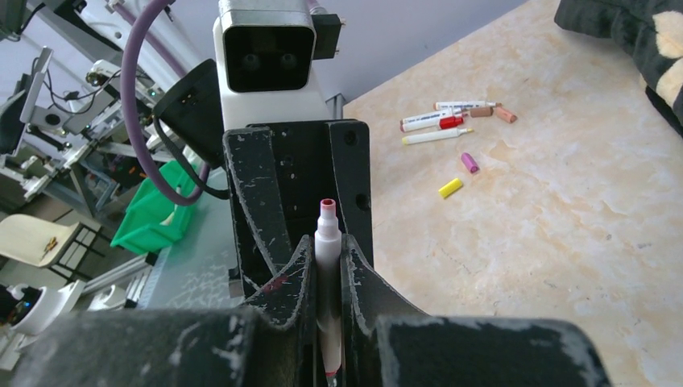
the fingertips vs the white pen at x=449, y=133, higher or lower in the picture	lower
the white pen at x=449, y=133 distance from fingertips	0.41 meters
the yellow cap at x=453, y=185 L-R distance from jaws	right by 0.15 meters
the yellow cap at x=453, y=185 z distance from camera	0.45 meters
